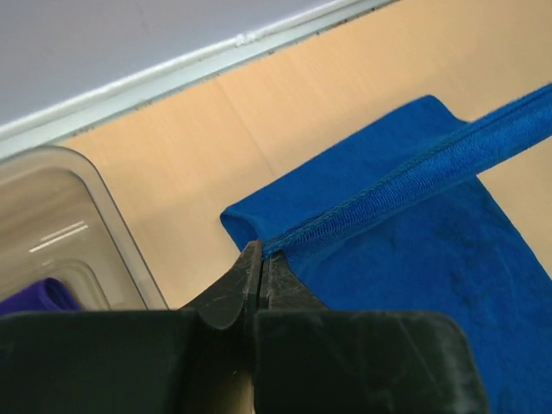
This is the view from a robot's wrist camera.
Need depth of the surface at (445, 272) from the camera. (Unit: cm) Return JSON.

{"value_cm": 35.8}

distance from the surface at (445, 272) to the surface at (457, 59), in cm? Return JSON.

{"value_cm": 28.7}

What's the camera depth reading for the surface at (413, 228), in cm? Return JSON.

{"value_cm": 36.9}

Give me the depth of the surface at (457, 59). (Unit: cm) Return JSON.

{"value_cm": 44.5}

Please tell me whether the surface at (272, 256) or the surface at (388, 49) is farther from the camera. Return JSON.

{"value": "surface at (388, 49)"}

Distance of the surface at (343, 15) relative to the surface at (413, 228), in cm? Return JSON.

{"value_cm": 29.8}

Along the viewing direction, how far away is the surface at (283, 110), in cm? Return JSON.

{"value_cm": 39.4}

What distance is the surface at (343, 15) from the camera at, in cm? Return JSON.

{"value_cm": 44.7}

